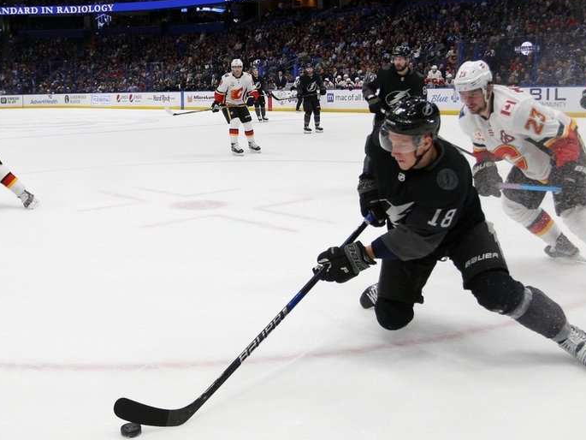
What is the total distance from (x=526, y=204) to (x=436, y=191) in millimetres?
1573

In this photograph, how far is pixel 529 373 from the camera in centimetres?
259

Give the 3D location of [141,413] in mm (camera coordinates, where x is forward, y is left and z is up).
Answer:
(2223, 467, -595)

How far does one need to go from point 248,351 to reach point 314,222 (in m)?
2.86

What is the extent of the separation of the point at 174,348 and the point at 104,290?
0.99 m

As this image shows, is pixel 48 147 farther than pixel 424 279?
Yes

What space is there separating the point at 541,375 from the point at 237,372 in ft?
3.66

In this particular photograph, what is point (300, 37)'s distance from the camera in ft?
94.4

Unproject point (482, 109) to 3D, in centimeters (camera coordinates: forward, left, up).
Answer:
(357, -96, 56)

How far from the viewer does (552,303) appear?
2.62 meters

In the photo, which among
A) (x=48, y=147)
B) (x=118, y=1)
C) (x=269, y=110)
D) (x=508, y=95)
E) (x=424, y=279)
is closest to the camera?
(x=424, y=279)

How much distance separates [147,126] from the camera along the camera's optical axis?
643 inches

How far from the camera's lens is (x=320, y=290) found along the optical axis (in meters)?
3.66

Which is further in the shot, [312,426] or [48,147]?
[48,147]

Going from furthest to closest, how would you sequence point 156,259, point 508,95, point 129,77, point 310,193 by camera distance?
1. point 129,77
2. point 310,193
3. point 156,259
4. point 508,95

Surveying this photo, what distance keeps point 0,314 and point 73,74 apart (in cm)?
3033

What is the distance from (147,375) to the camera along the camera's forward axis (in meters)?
2.69

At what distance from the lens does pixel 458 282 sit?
3.79 meters

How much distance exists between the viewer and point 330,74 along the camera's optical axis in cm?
2157

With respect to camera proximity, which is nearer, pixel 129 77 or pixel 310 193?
pixel 310 193

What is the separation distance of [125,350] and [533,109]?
87.1 inches

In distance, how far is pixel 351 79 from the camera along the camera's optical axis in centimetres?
2058

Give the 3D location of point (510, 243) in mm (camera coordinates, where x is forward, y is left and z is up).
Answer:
(4604, -1418, -153)
